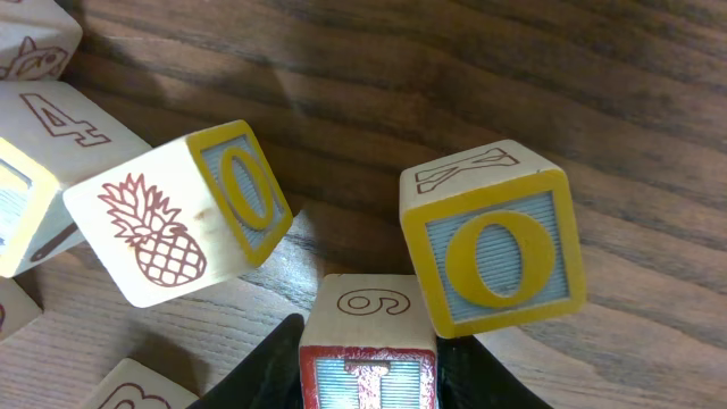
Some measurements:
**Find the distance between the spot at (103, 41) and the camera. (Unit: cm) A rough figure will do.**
9 centimetres or so.

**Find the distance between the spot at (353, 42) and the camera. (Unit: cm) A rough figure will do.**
9 centimetres or so.

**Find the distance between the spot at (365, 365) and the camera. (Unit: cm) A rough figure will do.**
8 centimetres or so.

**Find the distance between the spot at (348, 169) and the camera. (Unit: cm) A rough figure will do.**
10 centimetres or so.

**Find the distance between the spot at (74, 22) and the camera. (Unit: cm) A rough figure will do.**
9 centimetres or so.

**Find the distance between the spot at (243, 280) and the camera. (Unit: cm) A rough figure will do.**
11 centimetres or so.

